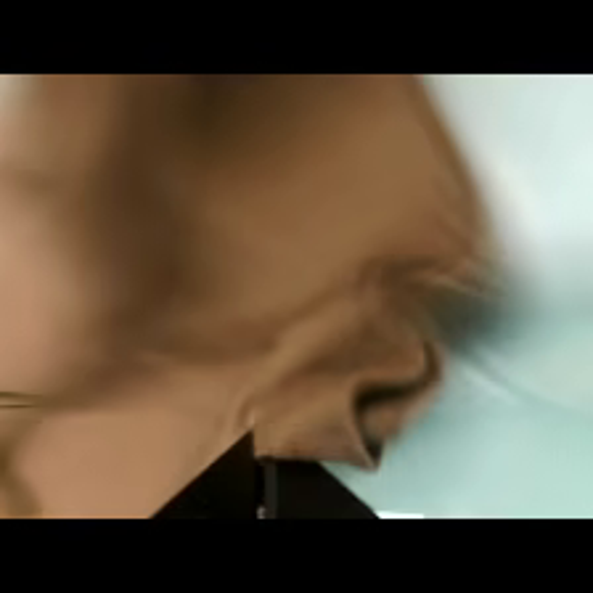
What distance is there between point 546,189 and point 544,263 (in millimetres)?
18

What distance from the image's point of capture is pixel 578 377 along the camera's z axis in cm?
15.2

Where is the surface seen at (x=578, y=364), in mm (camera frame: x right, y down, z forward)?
(80, 9, 151)

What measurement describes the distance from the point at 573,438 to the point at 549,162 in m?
0.071

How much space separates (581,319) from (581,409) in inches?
0.95

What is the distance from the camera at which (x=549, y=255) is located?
0.147 meters

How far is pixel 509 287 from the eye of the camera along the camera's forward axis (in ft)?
0.512

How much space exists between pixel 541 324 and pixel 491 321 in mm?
13

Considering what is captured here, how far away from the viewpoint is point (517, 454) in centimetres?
16.9

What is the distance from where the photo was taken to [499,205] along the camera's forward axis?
15.0 cm

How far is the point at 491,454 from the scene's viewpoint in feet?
0.572

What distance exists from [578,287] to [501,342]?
0.025 meters

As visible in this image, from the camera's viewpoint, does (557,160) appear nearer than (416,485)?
Yes

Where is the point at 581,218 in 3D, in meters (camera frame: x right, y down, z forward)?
(0.074, -0.025, 0.140)

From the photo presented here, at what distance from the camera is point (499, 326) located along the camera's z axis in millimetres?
161

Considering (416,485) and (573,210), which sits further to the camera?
(416,485)

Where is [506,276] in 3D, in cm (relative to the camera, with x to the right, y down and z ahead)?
(6.4, -1.4, 15.5)

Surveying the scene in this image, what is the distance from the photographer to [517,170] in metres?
0.144

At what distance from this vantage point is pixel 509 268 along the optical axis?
0.506 ft

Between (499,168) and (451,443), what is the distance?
0.081m
